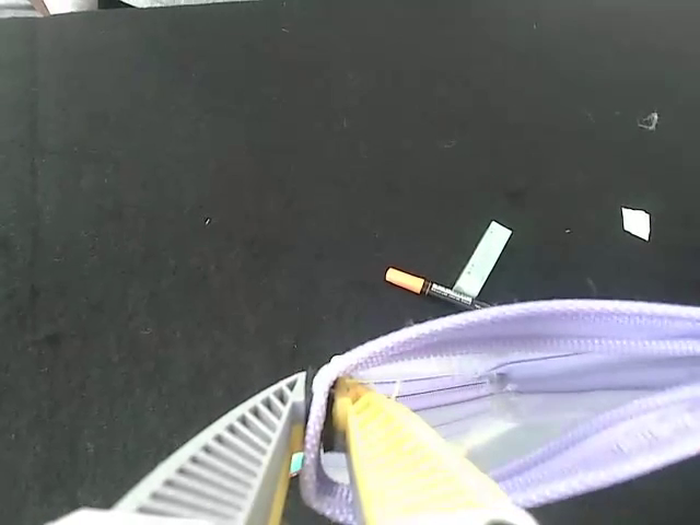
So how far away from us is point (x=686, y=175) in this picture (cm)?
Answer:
39.6 centimetres
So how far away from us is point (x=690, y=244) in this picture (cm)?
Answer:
37.3 centimetres
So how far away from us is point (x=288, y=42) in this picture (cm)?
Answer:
40.0 centimetres
